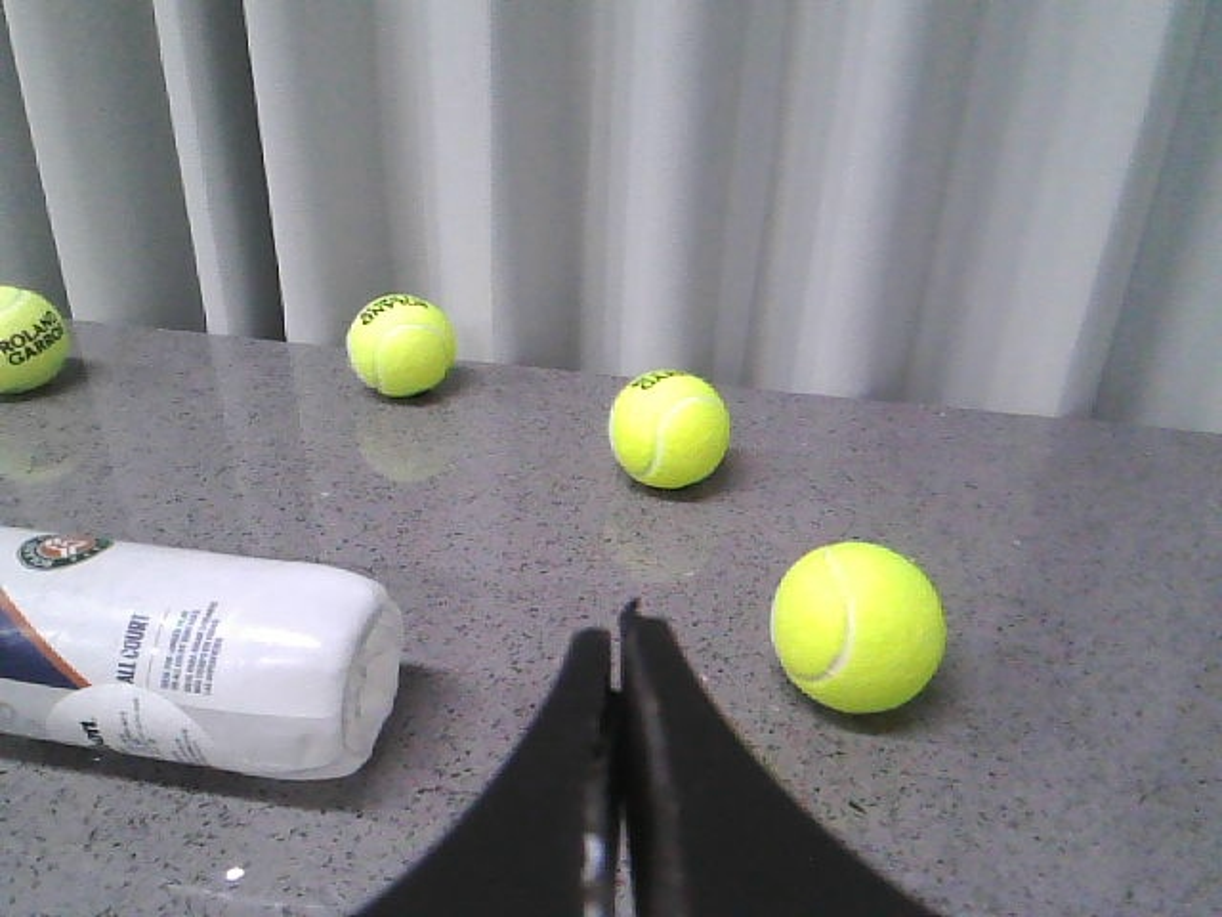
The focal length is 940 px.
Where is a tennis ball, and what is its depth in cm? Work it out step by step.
Pixel: (860, 625)
Edge pixels: (772, 627), (944, 627)
Size in the image = 944 - 772 = 172 px
True size ≈ 6.5 cm
Depth = focal length * true size / size in the image = 940 * 6.5 / 172 = 35.5 cm
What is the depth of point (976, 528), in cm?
51.1
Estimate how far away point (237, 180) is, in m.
0.678
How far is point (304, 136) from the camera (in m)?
0.642
